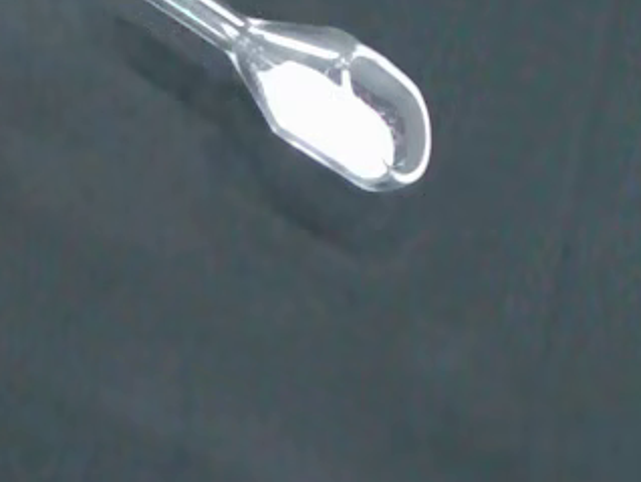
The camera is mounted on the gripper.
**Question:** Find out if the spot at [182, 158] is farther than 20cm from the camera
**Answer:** yes

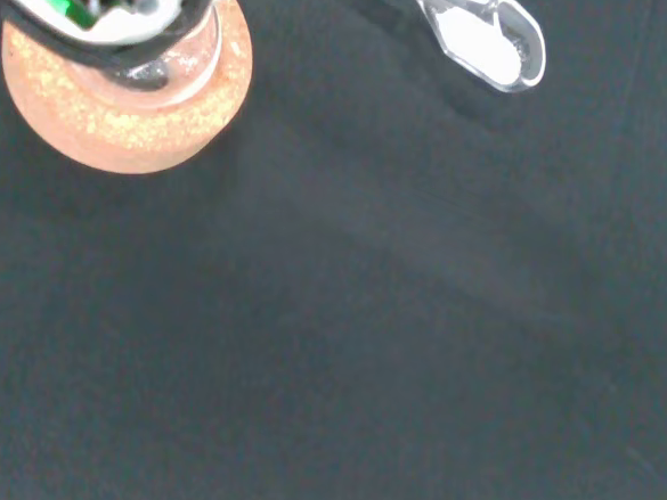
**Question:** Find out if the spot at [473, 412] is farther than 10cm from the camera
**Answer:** yes

